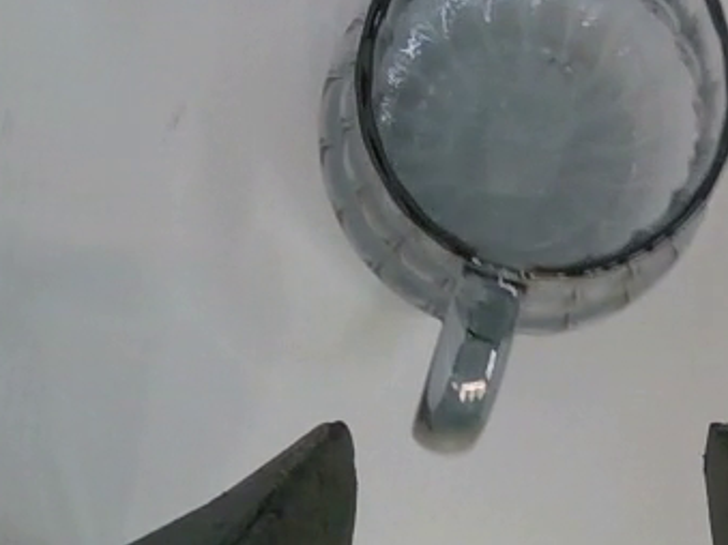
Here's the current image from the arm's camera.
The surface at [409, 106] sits 11.0 in from the camera.
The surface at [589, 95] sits 10.8 in from the camera.
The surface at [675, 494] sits 10.7 in from the camera.
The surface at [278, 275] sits 11.1 in from the camera.
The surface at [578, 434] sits 10.8 in from the camera.
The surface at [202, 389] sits 11.2 in from the camera.
